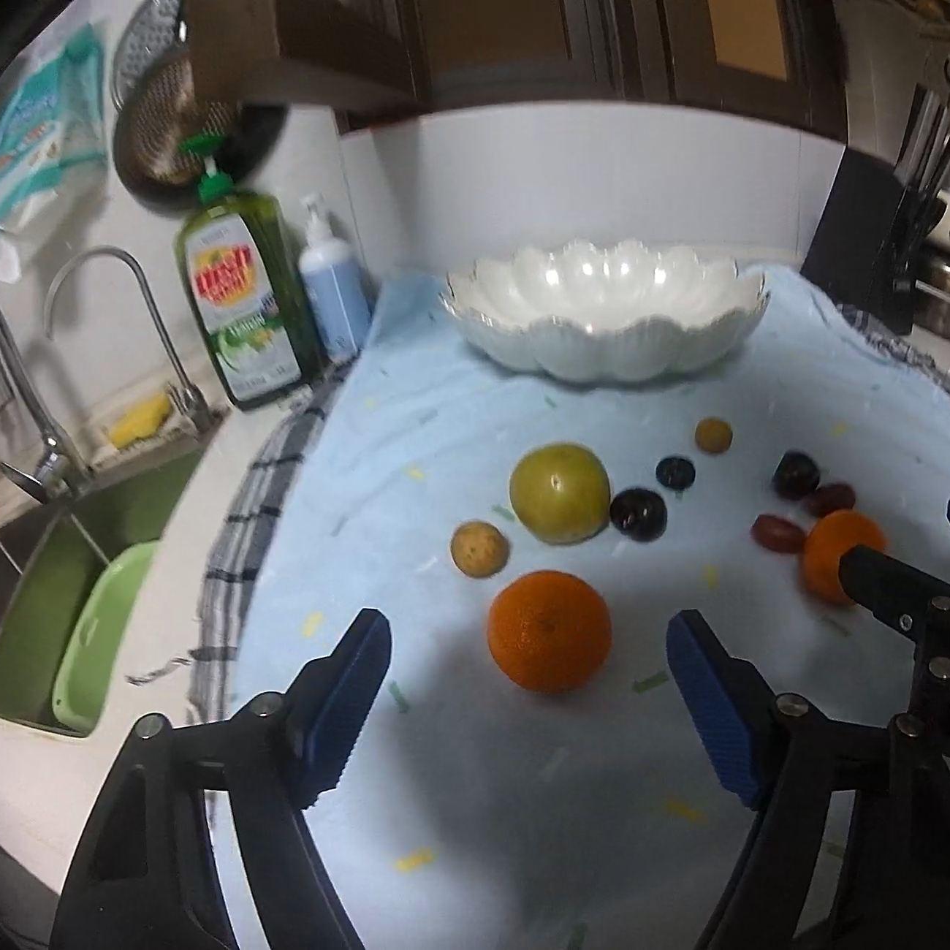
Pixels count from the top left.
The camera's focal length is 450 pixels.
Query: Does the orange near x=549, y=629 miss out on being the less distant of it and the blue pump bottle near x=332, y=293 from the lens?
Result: no
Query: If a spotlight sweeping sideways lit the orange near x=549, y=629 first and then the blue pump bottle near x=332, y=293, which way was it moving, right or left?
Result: left
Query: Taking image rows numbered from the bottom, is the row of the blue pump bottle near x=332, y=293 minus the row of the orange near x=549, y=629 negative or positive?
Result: positive
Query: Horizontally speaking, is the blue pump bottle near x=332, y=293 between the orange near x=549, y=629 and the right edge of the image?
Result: no
